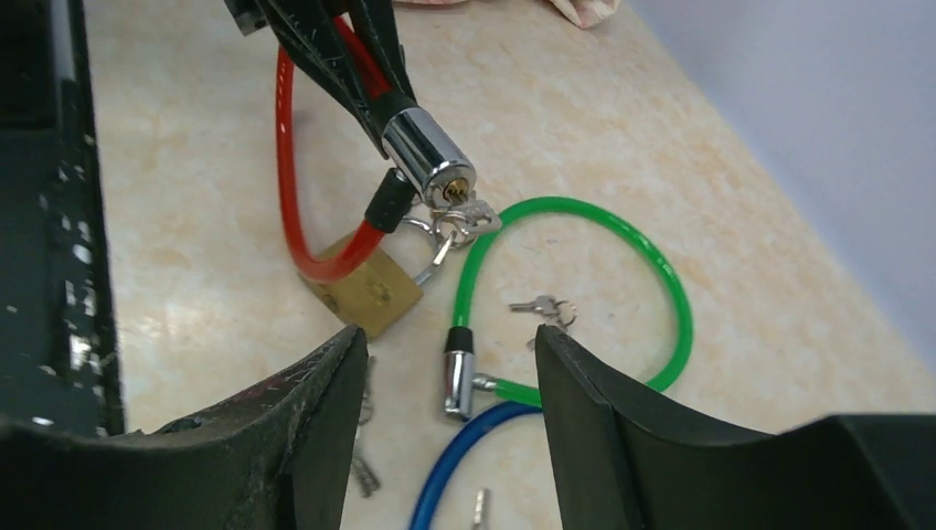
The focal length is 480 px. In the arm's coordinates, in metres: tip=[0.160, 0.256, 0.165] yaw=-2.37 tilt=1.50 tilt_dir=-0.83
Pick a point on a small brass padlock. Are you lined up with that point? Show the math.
Small brass padlock: at (372, 297)
Where the gripper would land, going straight down: (358, 456)
Gap right in the image ≈ -0.006 m (as if seen from straight overhead; perspective puts the point's pixel right of the landing spot)
Gap up in the image ≈ 0.093 m
Image right, in the arm's axes = (cos(yaw), sin(yaw)) = (cos(-2.37), sin(-2.37)) = (-0.717, -0.697)
Image up, in the arm's axes = (-sin(yaw), cos(yaw)) = (0.697, -0.717)
Move = gap right · image right + gap up · image up = -0.006 · (-0.717, -0.697) + 0.093 · (0.697, -0.717) = (0.069, -0.062) m
Goal = tip + move = (0.160, 0.256) + (0.069, -0.062) = (0.229, 0.194) m
Length of the move = √(0.069² + (-0.062)²) = 0.093 m
Lined up (within 0.02 m)? 0.093 ≥ 0.02, so no
